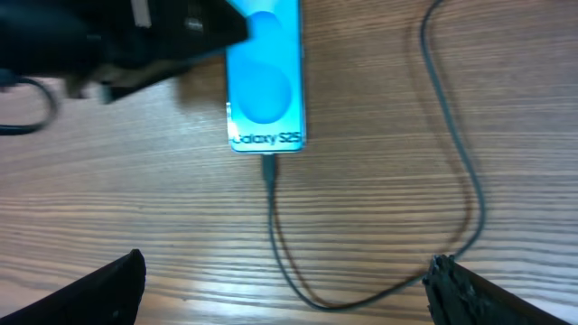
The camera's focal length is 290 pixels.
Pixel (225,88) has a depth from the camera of 27 cm.
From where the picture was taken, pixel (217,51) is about 18 cm away.
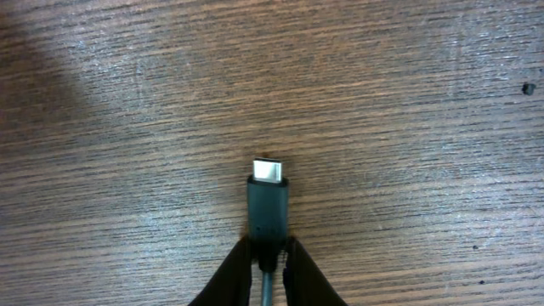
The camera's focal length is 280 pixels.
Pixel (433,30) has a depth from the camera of 7 cm.
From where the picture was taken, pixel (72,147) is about 8 cm away.
